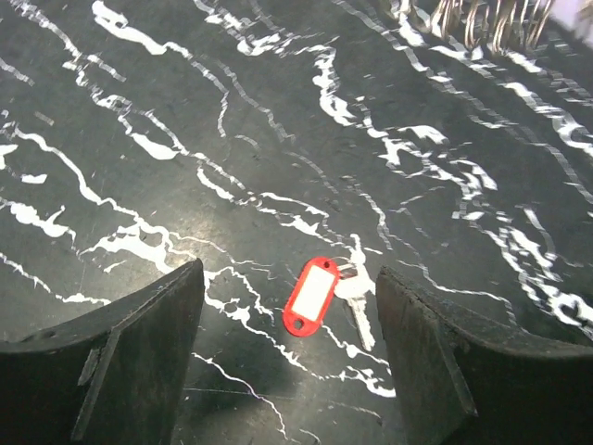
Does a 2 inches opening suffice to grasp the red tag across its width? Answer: yep
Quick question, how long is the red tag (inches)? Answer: 1.9 inches
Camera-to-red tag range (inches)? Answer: 8.2 inches
